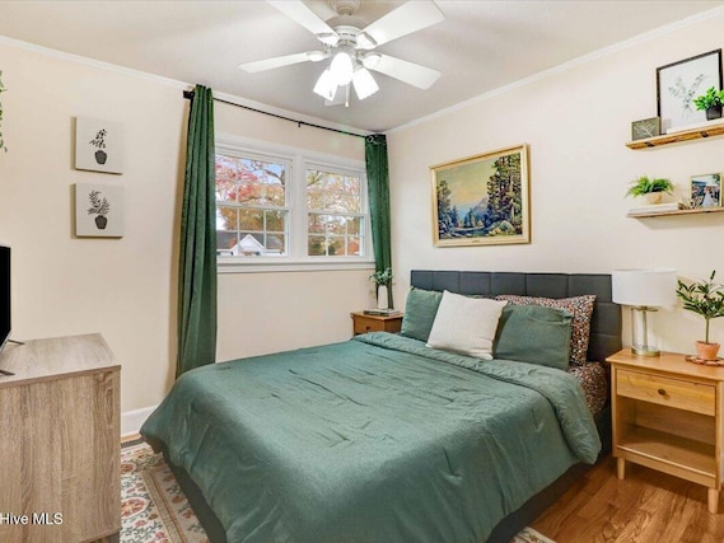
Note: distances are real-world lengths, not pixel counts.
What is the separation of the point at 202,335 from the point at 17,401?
1711mm

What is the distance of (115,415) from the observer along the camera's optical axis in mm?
1556

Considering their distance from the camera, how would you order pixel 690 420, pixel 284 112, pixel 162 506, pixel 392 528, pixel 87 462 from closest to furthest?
1. pixel 392 528
2. pixel 87 462
3. pixel 162 506
4. pixel 690 420
5. pixel 284 112

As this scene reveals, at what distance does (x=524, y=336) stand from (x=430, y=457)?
4.60ft

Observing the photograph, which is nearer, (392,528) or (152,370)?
(392,528)

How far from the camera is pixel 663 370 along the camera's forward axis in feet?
6.93

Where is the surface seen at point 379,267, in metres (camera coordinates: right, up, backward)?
(0.19, 0.04, -4.24)

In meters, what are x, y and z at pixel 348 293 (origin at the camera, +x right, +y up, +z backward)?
(-0.15, -0.23, -4.13)

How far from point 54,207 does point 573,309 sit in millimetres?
3559

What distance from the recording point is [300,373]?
2.31m

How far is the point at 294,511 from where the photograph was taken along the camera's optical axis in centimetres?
117

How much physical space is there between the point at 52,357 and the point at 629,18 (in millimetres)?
3493

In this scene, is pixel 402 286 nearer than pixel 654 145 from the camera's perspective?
No

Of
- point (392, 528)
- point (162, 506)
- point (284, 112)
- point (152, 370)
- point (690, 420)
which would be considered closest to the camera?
point (392, 528)

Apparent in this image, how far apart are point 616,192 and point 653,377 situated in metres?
1.22

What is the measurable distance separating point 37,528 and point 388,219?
358cm

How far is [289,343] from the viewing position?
12.2 ft

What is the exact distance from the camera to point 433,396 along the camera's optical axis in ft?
6.37

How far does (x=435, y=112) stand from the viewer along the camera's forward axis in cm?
378

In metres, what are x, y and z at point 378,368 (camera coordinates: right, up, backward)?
(0.10, -0.60, -2.43)

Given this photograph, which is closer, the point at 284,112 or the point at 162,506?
the point at 162,506

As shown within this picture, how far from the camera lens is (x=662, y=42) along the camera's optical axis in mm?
2455

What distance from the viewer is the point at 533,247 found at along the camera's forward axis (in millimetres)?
3138
